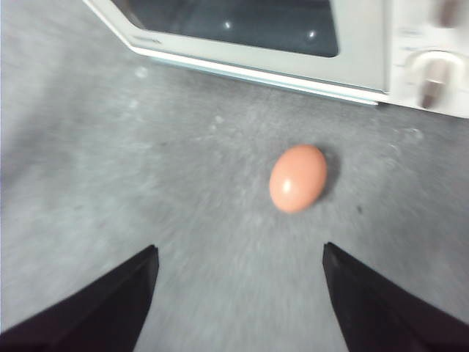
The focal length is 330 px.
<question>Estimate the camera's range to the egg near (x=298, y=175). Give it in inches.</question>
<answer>~10.4 in.</answer>
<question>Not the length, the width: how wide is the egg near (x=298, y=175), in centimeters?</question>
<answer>~4.5 cm.</answer>
